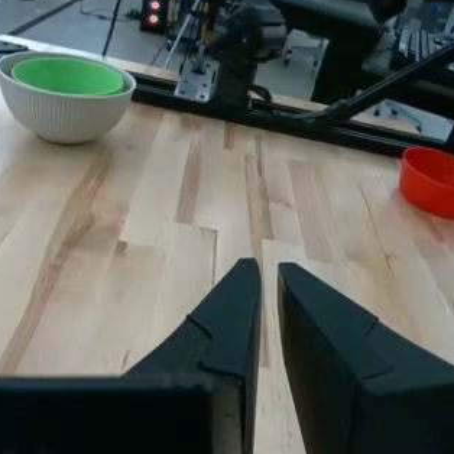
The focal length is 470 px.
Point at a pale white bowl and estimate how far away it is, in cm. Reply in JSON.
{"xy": [70, 119], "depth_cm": 48.5}
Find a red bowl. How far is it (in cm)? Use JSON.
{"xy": [427, 184], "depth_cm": 57.7}
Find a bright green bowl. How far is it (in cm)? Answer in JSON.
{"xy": [75, 77], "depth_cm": 57.6}
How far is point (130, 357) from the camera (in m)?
0.312
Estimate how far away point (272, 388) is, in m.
0.317
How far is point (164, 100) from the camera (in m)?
0.688
